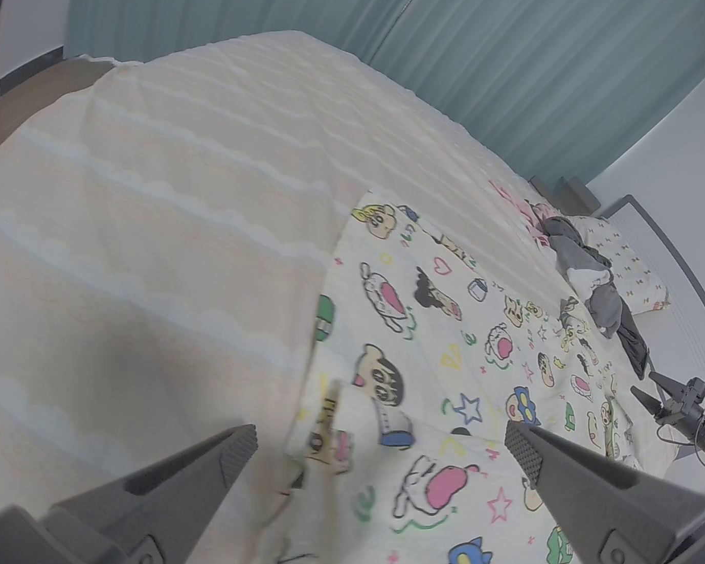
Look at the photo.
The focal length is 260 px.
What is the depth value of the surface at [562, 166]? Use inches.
approximately 55.3 inches

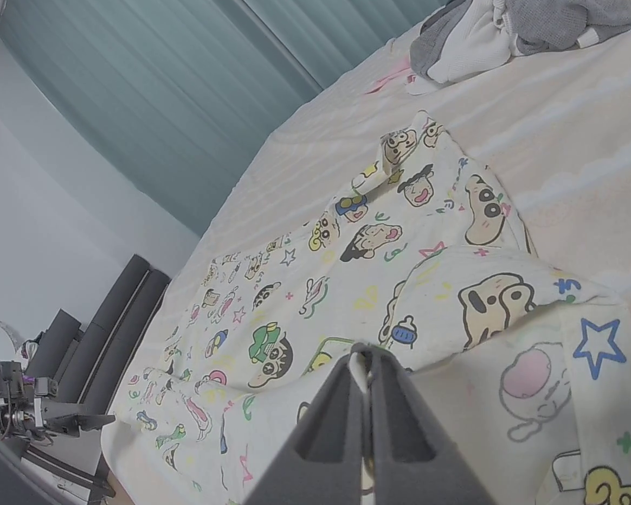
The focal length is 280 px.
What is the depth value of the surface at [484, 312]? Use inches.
approximately 4.7 inches

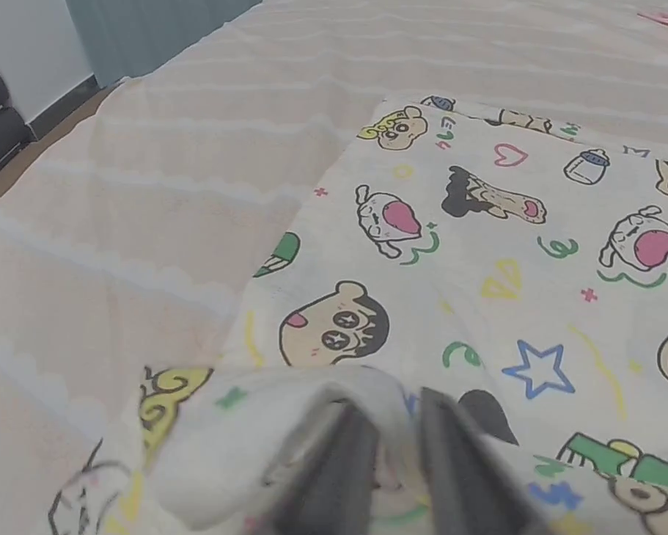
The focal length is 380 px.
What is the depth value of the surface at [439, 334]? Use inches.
approximately 6.0 inches

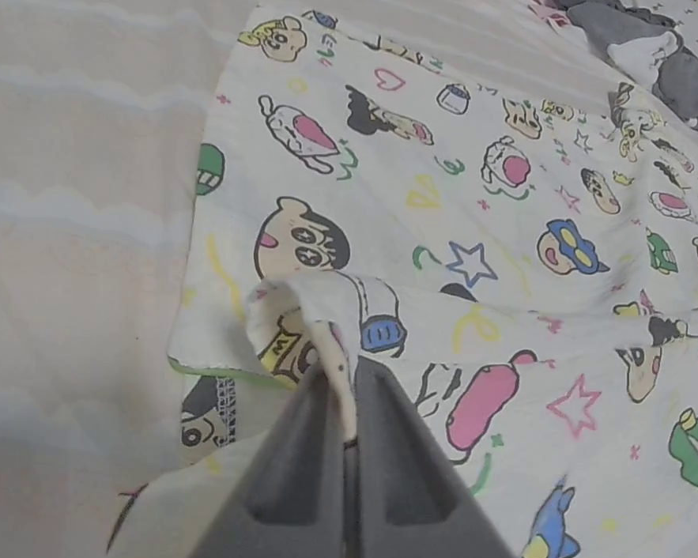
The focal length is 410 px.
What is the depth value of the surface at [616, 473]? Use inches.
approximately 5.8 inches

